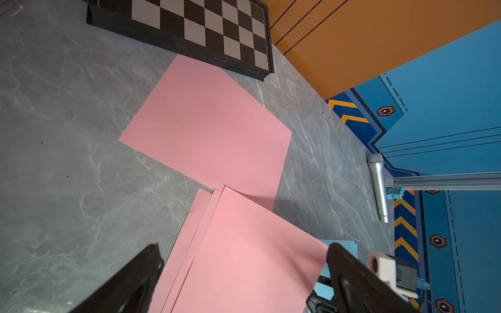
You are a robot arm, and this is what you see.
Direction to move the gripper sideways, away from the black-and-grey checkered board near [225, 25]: right.
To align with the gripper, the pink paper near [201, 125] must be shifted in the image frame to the right.
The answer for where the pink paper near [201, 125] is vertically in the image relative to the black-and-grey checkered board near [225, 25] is down.
